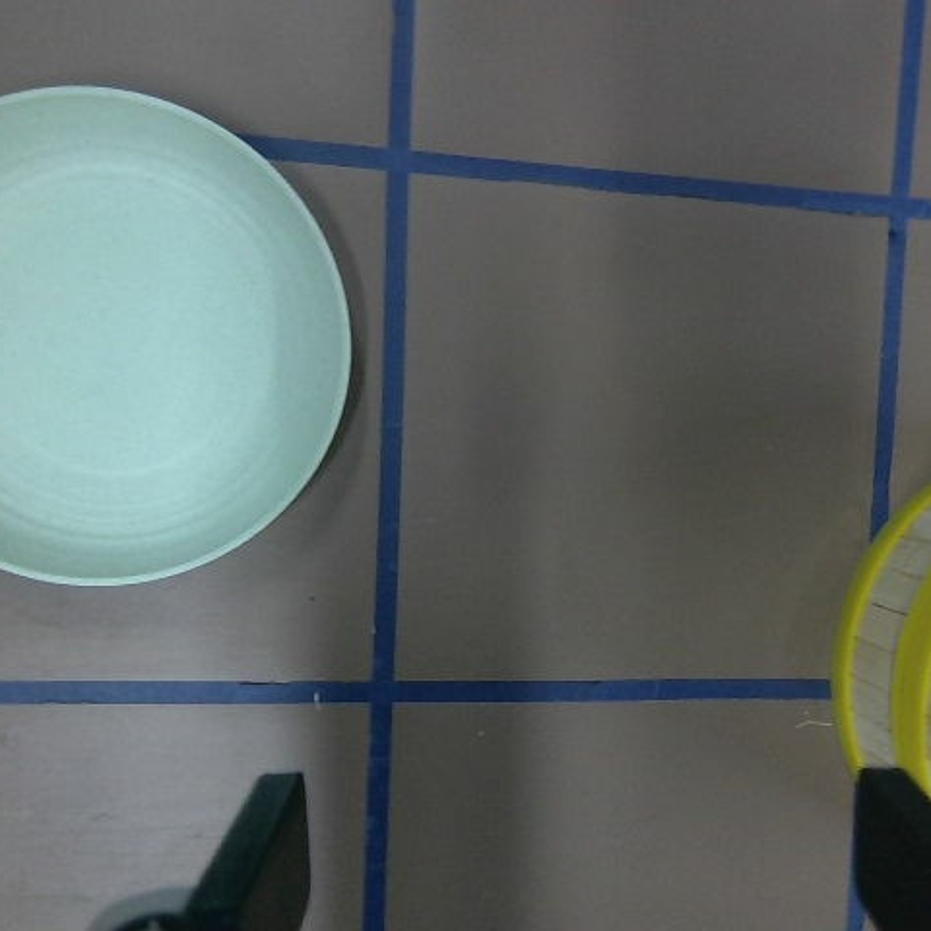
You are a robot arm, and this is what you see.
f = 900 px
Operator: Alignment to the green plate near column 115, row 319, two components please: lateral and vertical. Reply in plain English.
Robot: About 0.179 meters left and 0.097 meters up.
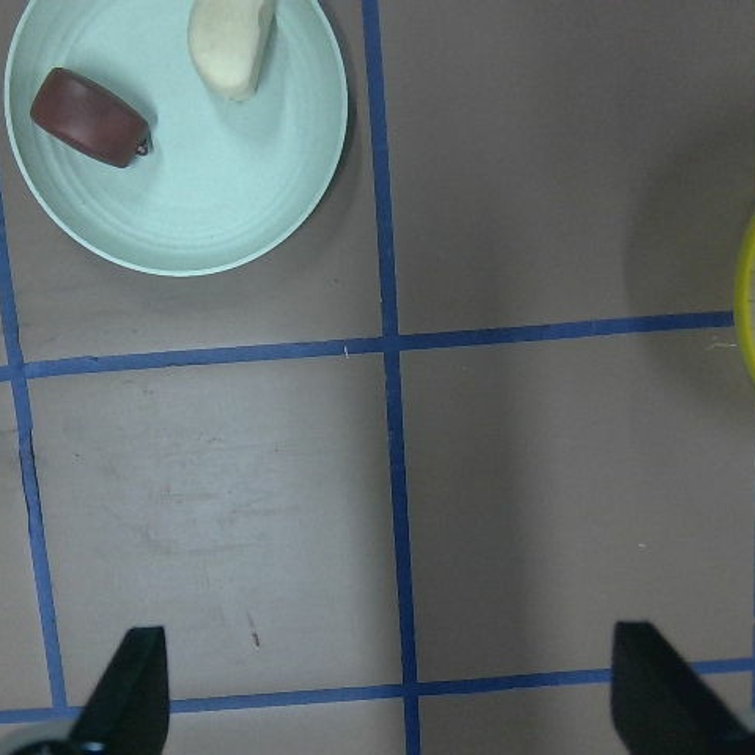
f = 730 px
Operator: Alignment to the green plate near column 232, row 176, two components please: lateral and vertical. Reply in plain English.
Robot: About 0.072 meters left and 0.152 meters up.
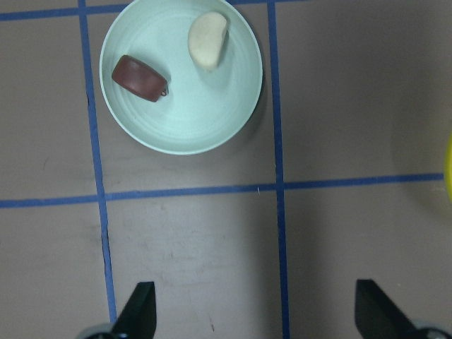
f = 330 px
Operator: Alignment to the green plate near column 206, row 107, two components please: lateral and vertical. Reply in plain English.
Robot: About 0.041 meters left and 0.111 meters up.
